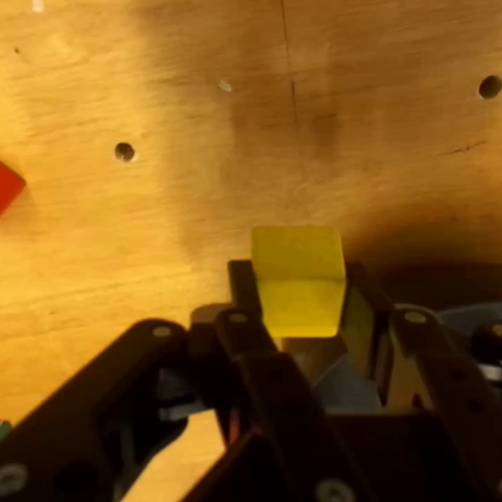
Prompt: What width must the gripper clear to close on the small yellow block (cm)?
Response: 2.7 cm.

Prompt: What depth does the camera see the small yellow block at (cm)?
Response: 16.3 cm.

